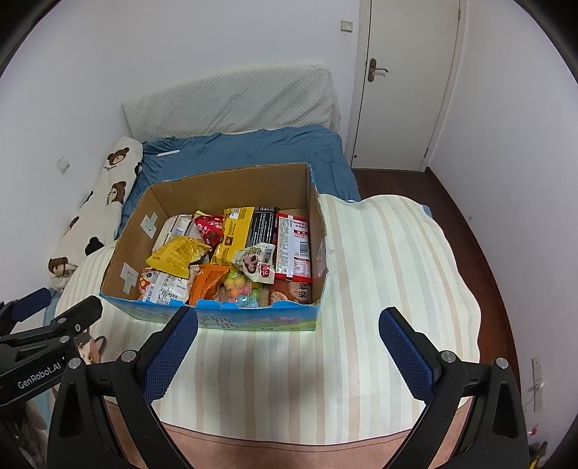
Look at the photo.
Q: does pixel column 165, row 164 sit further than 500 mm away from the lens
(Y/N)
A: Y.
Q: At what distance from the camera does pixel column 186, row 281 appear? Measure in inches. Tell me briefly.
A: Relative to the camera, pixel column 186, row 281 sits at a depth of 12.1 in.
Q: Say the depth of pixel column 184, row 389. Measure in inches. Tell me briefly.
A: The distance between the lens and pixel column 184, row 389 is 10.1 in.
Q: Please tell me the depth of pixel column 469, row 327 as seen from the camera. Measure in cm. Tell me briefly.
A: The depth of pixel column 469, row 327 is 26.8 cm.
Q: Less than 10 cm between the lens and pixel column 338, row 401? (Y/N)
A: N.
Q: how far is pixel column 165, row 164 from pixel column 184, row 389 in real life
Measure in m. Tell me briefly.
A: The real-world distance between pixel column 184, row 389 and pixel column 165, row 164 is approximately 1.327 m.
